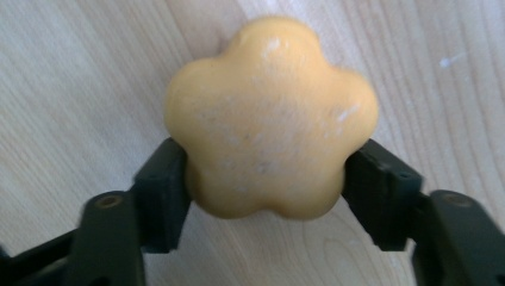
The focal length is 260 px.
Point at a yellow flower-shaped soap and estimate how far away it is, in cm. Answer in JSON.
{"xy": [270, 112], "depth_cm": 7.1}
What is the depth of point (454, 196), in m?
0.065
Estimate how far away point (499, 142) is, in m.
0.112
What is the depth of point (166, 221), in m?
0.069
